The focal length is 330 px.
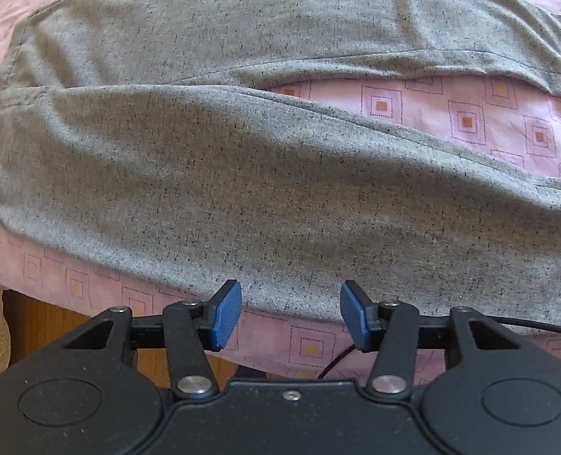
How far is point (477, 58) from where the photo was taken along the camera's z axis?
24.1 cm

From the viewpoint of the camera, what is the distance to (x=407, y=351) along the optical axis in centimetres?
7.4

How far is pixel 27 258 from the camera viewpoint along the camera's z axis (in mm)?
307

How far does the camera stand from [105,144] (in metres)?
0.283

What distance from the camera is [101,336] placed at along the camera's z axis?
86 millimetres

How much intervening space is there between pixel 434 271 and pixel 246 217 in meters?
0.155

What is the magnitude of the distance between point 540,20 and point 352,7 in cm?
24.0

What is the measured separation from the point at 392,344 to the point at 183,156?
0.246 metres

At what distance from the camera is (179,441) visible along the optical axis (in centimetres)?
4.7

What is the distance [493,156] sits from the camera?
242mm

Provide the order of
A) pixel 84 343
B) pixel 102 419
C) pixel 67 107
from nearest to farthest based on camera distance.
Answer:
pixel 102 419 → pixel 84 343 → pixel 67 107

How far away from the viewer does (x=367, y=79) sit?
265 mm

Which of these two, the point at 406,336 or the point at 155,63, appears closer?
the point at 406,336

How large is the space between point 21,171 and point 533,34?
618 mm

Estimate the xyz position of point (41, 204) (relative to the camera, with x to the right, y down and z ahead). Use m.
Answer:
(-0.268, -0.022, 0.298)

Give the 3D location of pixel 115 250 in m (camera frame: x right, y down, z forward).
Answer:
(-0.155, 0.022, 0.282)

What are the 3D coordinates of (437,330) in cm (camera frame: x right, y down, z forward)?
(4.9, 3.3, 9.2)

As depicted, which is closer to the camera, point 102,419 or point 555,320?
point 102,419

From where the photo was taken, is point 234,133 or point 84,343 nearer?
point 84,343

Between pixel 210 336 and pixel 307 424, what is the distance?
0.055 metres

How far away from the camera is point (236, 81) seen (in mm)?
277

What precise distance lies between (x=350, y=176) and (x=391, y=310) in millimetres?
161

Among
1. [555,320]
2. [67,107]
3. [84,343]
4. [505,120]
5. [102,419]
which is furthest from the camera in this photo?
[67,107]
